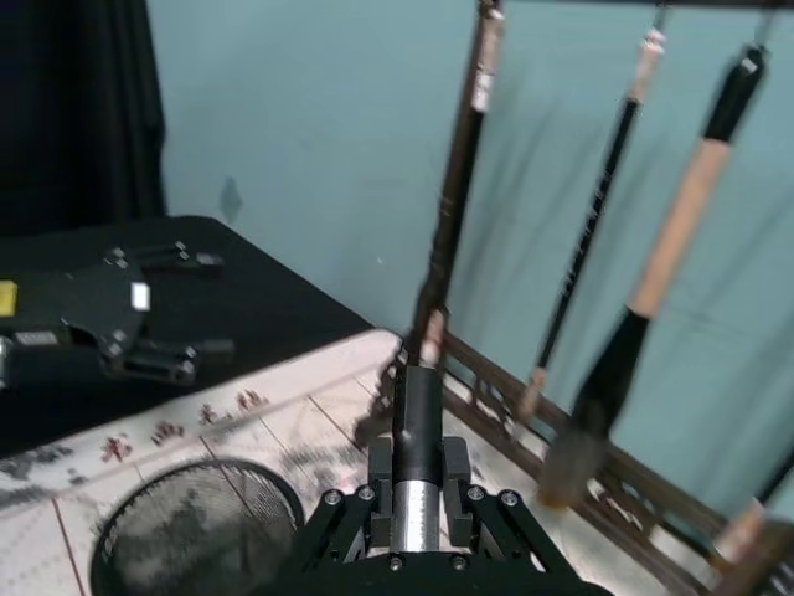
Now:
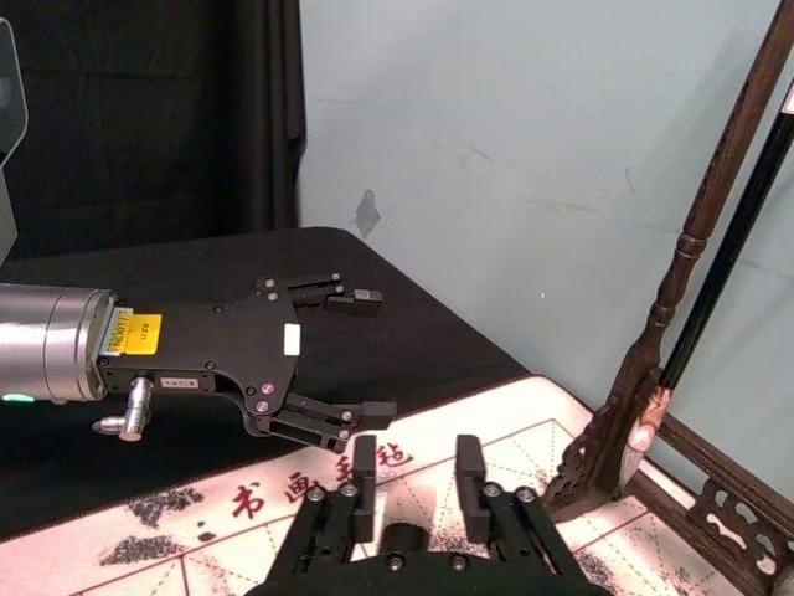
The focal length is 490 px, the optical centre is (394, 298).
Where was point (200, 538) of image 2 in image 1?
[71, 481]
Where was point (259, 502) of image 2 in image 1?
[127, 448]
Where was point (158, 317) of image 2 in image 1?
[11, 284]
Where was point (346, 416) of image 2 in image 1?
[190, 352]
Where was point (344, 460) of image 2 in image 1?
[206, 407]
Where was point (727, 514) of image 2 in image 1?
[487, 398]
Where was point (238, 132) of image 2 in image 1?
[92, 121]
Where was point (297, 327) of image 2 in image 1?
[144, 286]
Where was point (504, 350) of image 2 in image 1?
[356, 313]
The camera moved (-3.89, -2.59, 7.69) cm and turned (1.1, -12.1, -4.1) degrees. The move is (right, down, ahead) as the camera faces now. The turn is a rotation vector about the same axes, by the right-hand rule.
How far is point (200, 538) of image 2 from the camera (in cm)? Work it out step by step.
In image 1: (71, 481)
Lens distortion: small
Corrected for the turn = (71, 481) rotated by (-1.1, 12.1, 4.1) degrees = (191, 454)
Shift in y = 454 - 538 = -84 px
Pixels from centre = 454 - 298 = 156 px
Depth = (focal length × move down - pixels from centre × move ahead) / shift = (490 × (-2.59) - 156 × 7.69) / (-84) = (-1269.1 - 1199.64) / (-84) = -2468.74 / (-84) = 29.4 cm
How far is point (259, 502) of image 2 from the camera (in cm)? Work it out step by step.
In image 1: (127, 448)
Lens distortion: small
Corrected for the turn = (127, 448) rotated by (-1.1, 12.1, 4.1) degrees = (239, 430)
Shift in y = 430 - 502 = -72 px
Pixels from centre = 430 - 298 = 132 px
Depth = (focal length × move down - pixels from centre × move ahead) / shift = (490 × (-2.59) - 132 × 7.69) / (-72) = (-1269.1 - 1015.08) / (-72) = -2284.18 / (-72) = 31.7 cm
